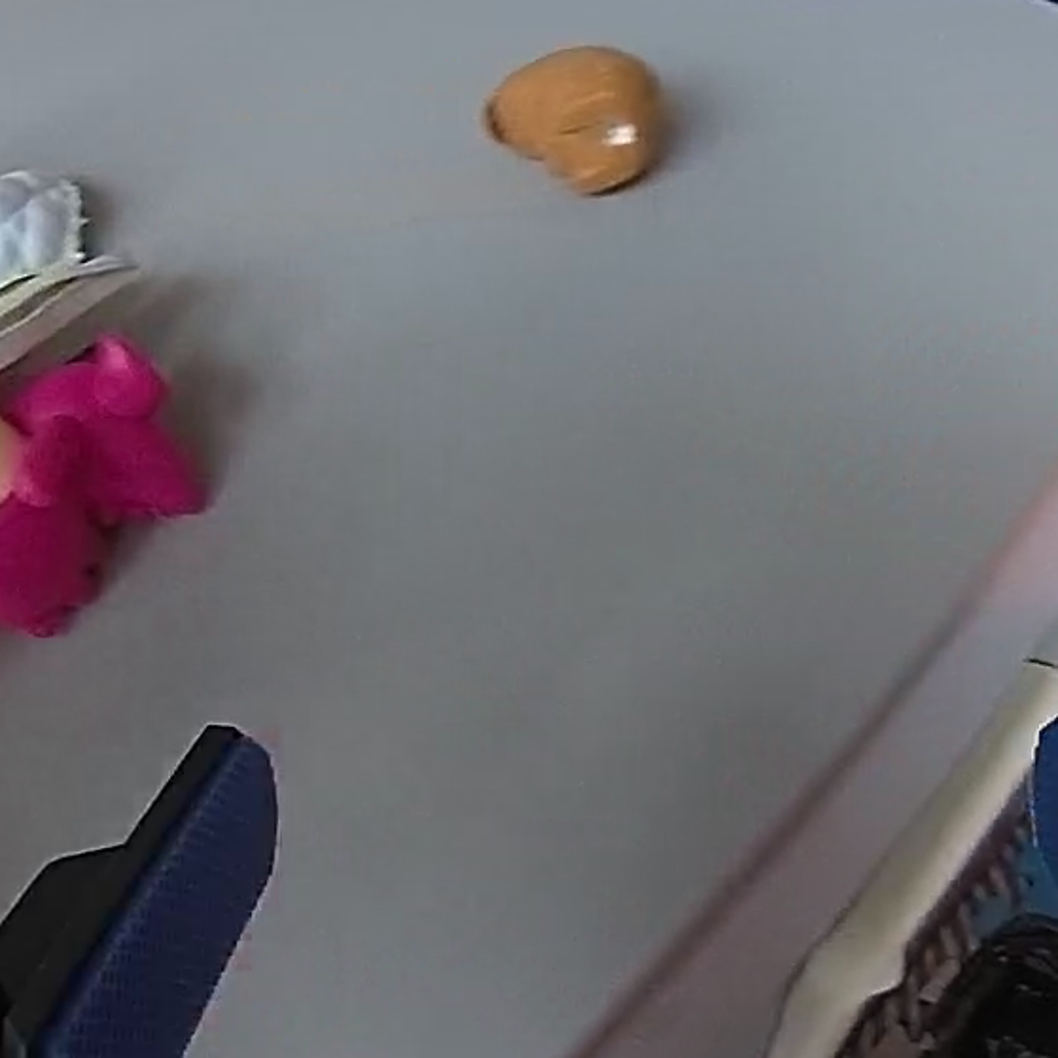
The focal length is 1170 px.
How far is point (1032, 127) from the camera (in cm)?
30.8
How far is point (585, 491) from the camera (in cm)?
22.2
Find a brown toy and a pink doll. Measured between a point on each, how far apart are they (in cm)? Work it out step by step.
Brown toy: pixel (587, 114), depth ≈ 27.0 cm
Pink doll: pixel (19, 498), depth ≈ 18.2 cm
Difference in the image plane ≈ 12.9 cm
Depth difference = 27.0 - 18.2 = 8.8 cm
Straight-line distance = √(difference in the image plane² + depth difference²) = √(12.9² + 8.8²) = 15.6 cm
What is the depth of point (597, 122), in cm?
27.2
